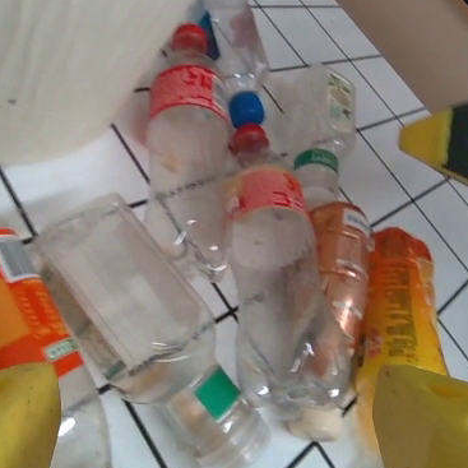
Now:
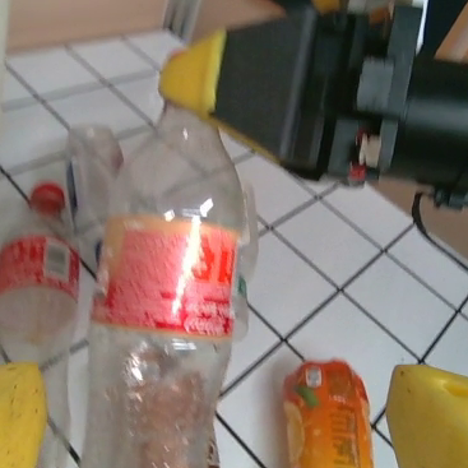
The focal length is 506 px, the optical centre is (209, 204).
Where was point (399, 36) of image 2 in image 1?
moved
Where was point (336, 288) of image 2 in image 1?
[409, 198]
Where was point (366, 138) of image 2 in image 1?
moved
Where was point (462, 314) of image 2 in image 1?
out of view
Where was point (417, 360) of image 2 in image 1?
out of view
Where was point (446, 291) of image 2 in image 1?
out of view
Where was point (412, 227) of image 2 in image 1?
out of view
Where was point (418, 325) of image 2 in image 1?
out of view
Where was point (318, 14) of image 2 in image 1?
moved
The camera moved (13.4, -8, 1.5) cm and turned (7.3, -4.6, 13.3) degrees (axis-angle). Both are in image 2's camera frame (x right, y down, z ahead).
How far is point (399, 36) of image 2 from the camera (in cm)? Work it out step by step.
Same point in image 1: it moved, so can't triangulate
Depth: about 17.8 cm
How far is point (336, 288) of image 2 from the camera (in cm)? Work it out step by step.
Same point in image 1: (409, 198)
Lens distortion: small
Without the rotation = (409, 198) rotated by (-7.3, 4.6, -13.3) degrees = (458, 211)
Parallax in x = 458 - 336 = 122 px
Pixels from centre = 458 - 209 = 249 px
Depth = (focal length * move right - pixels from centre * move ahead) / parallax = (506 * 13.4 - 249 * 1.5) / 122 = (6780.4 - 373.5) / 122 = 6406.9 / 122 = 52.5 cm
